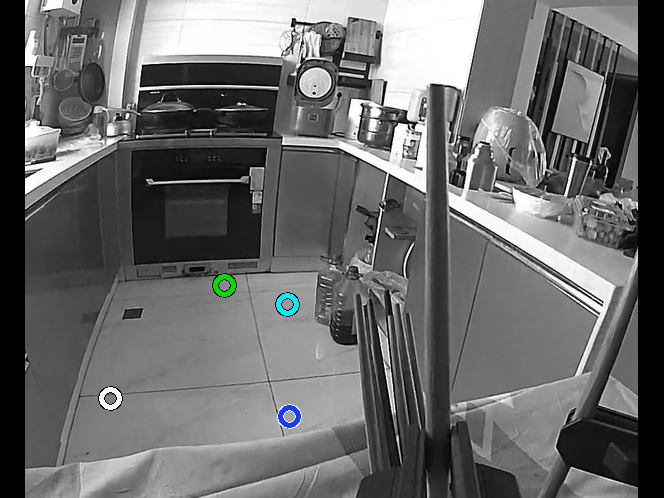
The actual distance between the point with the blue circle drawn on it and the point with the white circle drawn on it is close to 0.71 m.
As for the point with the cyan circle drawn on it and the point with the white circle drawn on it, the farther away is the point with the cyan circle drawn on it.
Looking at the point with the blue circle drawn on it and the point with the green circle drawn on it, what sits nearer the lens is the point with the blue circle drawn on it.
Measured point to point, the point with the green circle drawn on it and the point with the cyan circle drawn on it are 0.42 m apart.
